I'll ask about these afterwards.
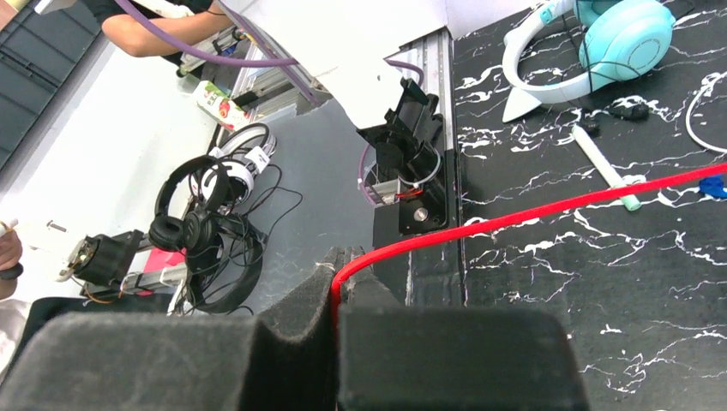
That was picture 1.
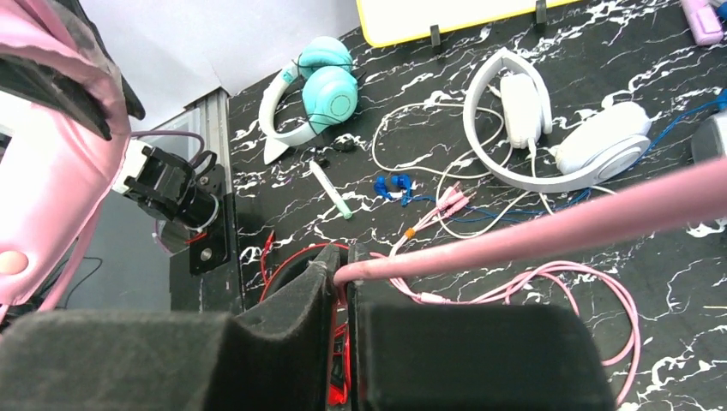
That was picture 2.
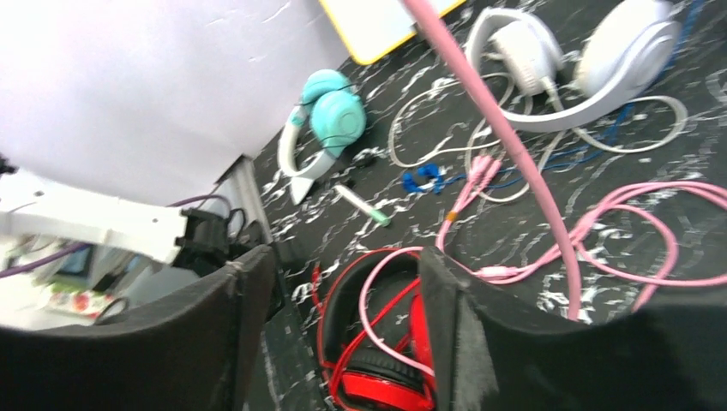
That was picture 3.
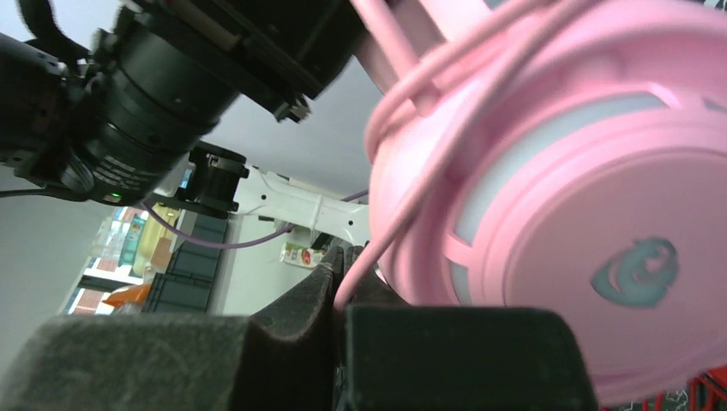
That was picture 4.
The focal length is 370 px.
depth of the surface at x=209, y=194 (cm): 46.7
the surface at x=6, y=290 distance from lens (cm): 214.6
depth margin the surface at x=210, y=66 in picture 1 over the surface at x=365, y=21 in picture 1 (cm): 58.3
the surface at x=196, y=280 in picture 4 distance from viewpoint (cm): 233.4
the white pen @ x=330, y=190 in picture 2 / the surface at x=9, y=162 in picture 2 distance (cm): 37.6
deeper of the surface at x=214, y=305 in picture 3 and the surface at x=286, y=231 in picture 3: surface at x=286, y=231 in picture 3
